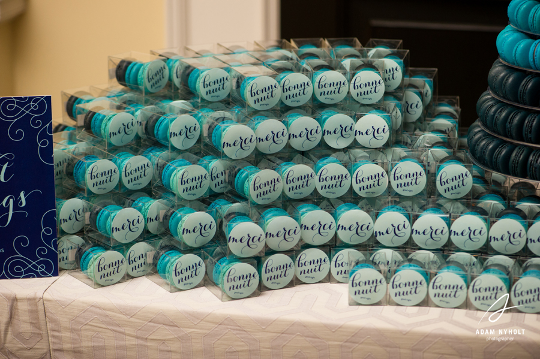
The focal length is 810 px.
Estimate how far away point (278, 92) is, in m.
1.130
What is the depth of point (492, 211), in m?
1.087
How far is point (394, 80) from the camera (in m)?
1.194
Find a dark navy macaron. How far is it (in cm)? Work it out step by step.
Position in the image: (519, 161)
Edge pixels: (516, 176), (524, 145)
Apparent size = √((524 − 516)² + (176 − 145)²) = 32 px
Real size ≈ 4.2 cm
Distance from the camera = focal length × real size ÷ apparent size = 810 × 4.2 ÷ 32 = 106.3 cm
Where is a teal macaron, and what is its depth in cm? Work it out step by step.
Position in the image: (83, 169)
Edge pixels: (75, 183), (90, 155)
Apparent size = √((90 − 75)² + (183 − 155)²) = 32 px
Real size ≈ 4.3 cm
Distance from the camera = focal length × real size ÷ apparent size = 810 × 4.3 ÷ 32 = 108.8 cm
